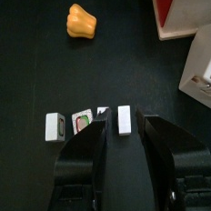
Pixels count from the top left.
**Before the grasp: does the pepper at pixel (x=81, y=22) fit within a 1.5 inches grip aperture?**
No

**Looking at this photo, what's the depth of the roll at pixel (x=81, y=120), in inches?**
The camera is 10.5 inches from the roll at pixel (x=81, y=120).

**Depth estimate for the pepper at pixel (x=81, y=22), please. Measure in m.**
Looks like 0.297 meters.

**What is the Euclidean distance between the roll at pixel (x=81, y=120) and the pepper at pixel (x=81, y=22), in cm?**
That's roughly 15.3 centimeters.

